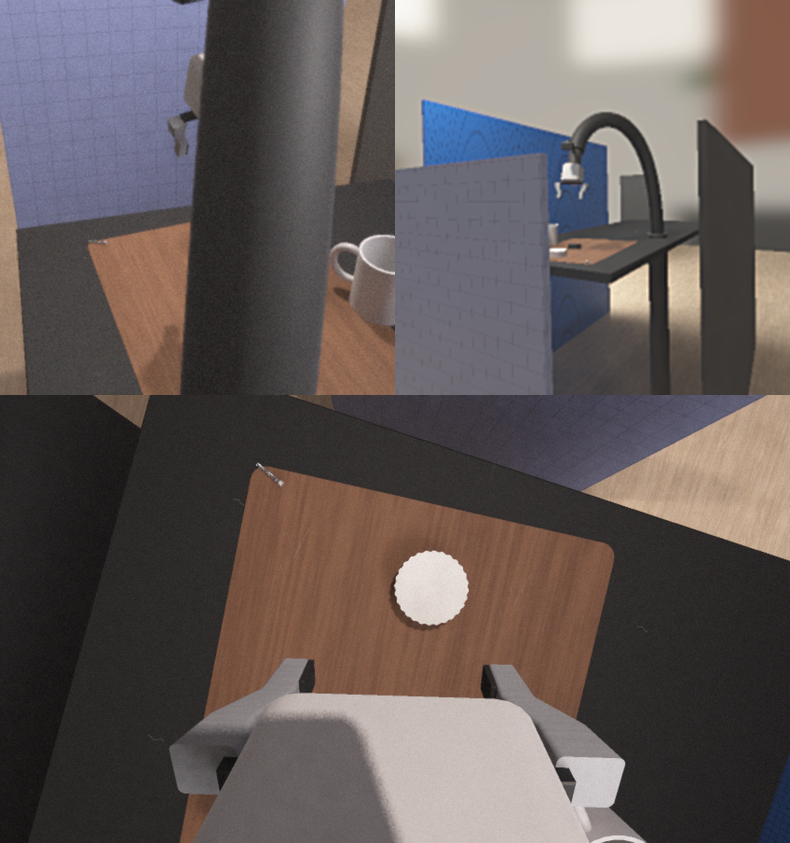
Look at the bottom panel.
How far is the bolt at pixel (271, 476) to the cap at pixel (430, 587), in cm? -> 15.7 centimeters
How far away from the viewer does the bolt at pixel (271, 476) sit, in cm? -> 33.7 centimeters
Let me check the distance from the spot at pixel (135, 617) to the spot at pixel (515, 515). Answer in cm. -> 32.7 centimeters
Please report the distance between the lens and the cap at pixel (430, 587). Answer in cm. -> 32.9 centimeters
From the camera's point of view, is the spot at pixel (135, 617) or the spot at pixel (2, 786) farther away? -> the spot at pixel (2, 786)
